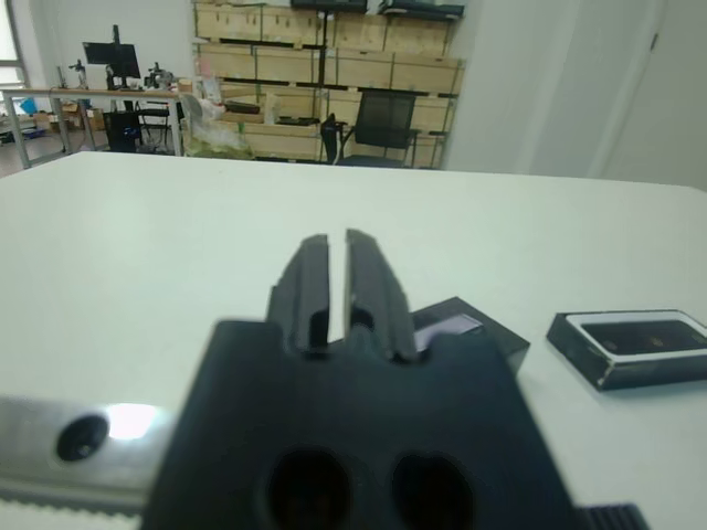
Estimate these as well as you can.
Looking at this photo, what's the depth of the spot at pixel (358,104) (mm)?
Its depth is about 2471 millimetres.
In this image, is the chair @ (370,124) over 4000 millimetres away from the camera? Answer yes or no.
No.
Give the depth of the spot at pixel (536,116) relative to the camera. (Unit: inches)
Estimated at 99.2 inches.
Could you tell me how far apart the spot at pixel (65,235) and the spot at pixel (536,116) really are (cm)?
approx 307.8 centimetres
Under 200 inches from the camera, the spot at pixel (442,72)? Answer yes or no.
Yes.
